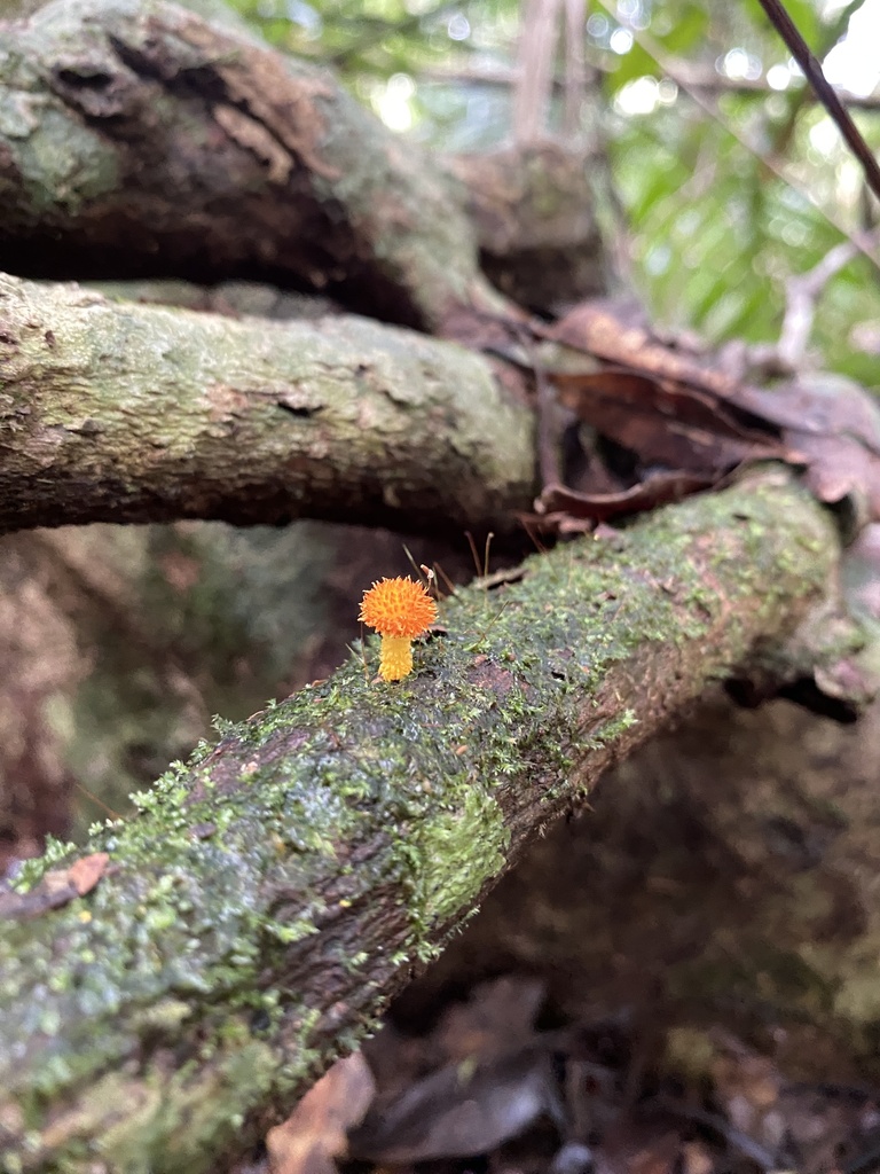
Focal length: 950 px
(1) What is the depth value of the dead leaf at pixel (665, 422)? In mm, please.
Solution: approximately 176 millimeters
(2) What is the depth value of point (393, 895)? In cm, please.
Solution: approximately 9.7 centimeters
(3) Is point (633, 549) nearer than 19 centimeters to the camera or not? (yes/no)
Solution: yes
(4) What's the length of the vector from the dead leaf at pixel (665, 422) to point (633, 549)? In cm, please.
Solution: approximately 4.5 centimeters
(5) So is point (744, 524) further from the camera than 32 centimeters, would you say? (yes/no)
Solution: no
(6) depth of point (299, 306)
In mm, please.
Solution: approximately 192 millimeters
